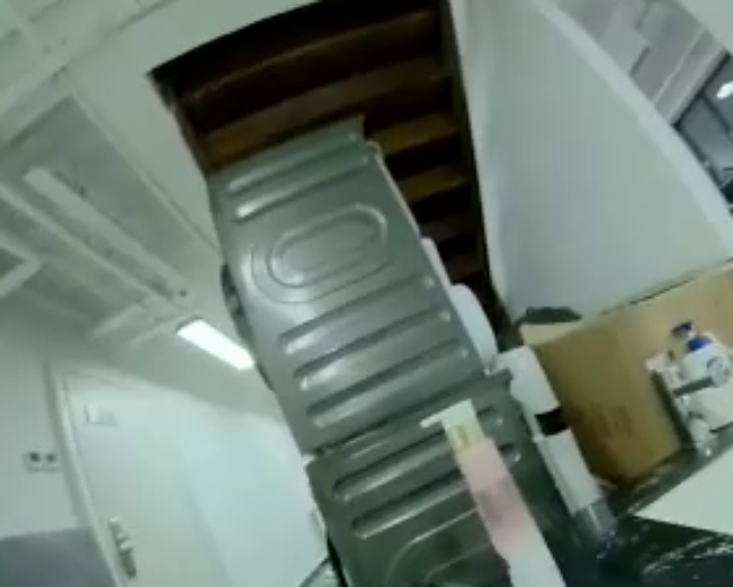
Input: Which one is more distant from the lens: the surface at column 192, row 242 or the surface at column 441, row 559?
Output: surface at column 192, row 242
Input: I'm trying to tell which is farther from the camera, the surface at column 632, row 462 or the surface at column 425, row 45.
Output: surface at column 425, row 45
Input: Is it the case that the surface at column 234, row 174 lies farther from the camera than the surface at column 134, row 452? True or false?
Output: false
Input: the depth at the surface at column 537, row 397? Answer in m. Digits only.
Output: 1.22
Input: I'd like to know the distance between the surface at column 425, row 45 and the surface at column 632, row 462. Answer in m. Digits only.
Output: 1.96
